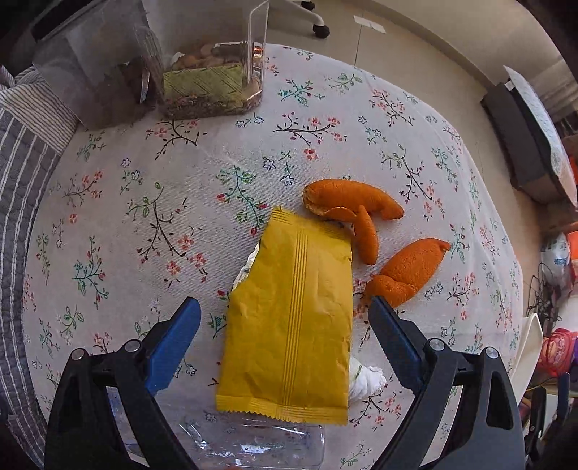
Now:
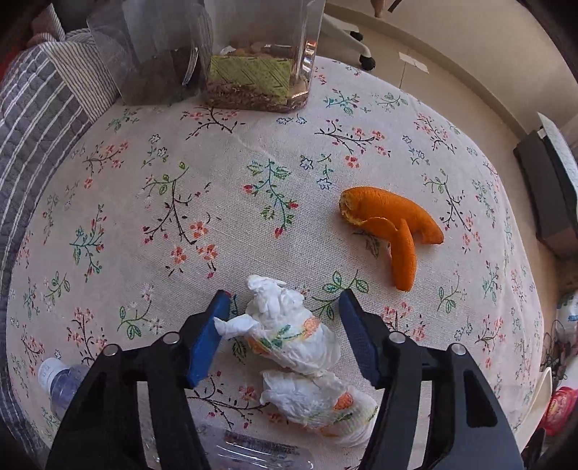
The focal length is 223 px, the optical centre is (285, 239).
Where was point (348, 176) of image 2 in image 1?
[308, 169]
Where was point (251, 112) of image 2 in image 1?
[210, 119]
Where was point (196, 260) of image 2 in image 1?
[189, 269]
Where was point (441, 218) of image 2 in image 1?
[401, 192]
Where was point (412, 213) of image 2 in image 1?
[370, 197]
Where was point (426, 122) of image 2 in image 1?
[382, 97]
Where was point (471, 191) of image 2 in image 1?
[431, 159]
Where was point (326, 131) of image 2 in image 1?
[283, 127]
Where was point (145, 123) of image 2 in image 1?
[112, 148]
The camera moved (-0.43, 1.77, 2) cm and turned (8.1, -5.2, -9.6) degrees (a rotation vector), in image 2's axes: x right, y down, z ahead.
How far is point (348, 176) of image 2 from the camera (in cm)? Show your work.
Match in image 1: (308, 169)
Lens distortion: small
Corrected for the turn = (308, 169) rotated by (-8.1, 5.2, 9.6) degrees = (336, 208)
Disparity in y = 208 - 176 = 32 px
Pixels from centre = 208 - 239 = -31 px
Depth = (focal length * move down - pixels from centre * move ahead) / disparity = (223 * 1.77 - (-31) * 2) / 32 = (394.71 - (-62)) / 32 = 456.71 / 32 = 14.3 cm
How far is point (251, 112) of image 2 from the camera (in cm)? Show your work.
Match in image 1: (210, 119)
Lens distortion: too large to triangulate
Estimated depth: about 15.5 cm
